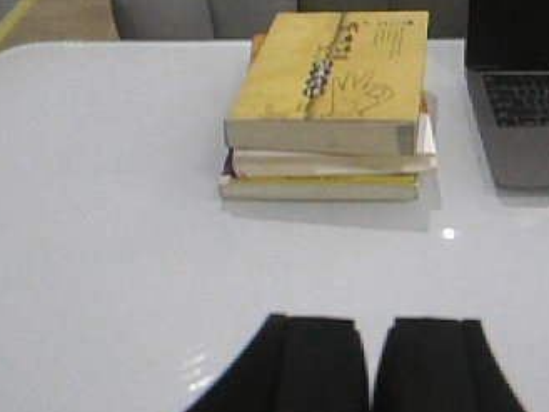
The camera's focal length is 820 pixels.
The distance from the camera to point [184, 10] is 1069 millimetres.
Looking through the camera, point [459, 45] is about 855 millimetres away.
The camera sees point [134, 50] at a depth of 879 millimetres.
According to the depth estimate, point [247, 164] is 630 millimetres from the camera.
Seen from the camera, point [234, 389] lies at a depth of 97 millimetres.
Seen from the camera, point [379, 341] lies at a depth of 504 millimetres.
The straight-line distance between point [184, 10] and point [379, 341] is 680 millimetres.
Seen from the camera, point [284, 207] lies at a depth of 628 millimetres.
